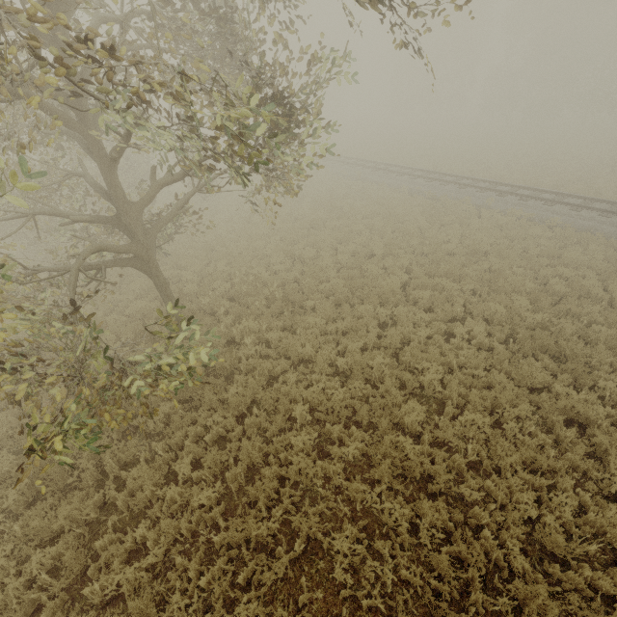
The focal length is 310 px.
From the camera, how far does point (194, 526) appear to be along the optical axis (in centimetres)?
572

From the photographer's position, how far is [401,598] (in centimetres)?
476

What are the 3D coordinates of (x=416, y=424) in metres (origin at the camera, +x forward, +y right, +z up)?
(6.85, 2.41, -2.58)

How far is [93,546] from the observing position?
5.59 m

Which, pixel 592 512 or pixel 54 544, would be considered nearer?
pixel 592 512

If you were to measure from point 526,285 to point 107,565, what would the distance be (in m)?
13.5

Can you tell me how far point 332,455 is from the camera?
21.2ft

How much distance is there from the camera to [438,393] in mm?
7594

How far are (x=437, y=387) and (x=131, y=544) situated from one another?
7020 mm

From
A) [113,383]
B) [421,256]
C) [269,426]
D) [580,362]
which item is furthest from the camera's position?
[421,256]

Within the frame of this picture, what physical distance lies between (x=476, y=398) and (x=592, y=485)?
2.37 meters

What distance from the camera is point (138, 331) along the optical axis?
10.2 m

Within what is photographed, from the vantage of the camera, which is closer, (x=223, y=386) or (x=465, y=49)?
(x=223, y=386)

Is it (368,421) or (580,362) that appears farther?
(580,362)

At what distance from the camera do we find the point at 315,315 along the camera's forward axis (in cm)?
1028

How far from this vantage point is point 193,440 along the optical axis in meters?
7.15

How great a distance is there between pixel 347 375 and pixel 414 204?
13.9 m

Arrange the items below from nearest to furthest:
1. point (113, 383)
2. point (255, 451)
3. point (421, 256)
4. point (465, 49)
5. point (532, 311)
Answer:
point (113, 383)
point (255, 451)
point (532, 311)
point (421, 256)
point (465, 49)

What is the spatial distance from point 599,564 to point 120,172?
22539 mm

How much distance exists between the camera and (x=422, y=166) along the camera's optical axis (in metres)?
26.4

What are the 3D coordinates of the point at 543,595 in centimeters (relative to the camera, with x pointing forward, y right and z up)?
(476, 362, -443)
